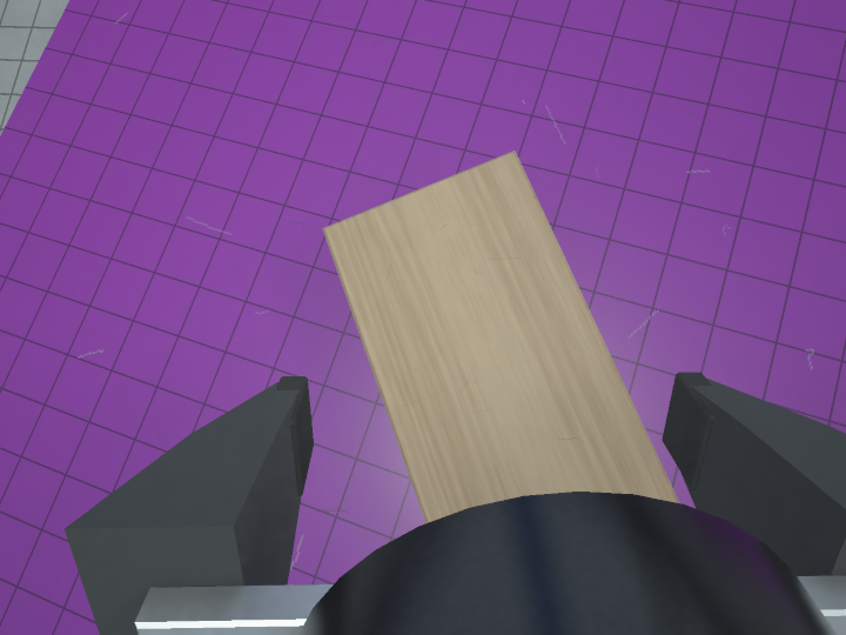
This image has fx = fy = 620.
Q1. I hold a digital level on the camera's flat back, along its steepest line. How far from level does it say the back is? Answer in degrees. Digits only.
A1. 16

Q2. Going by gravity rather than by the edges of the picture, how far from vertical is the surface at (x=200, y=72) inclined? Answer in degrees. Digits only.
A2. 90

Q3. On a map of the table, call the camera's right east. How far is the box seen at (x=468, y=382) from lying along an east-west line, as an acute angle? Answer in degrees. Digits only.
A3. 70

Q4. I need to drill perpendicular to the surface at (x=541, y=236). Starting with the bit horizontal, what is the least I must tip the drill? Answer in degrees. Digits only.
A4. 90

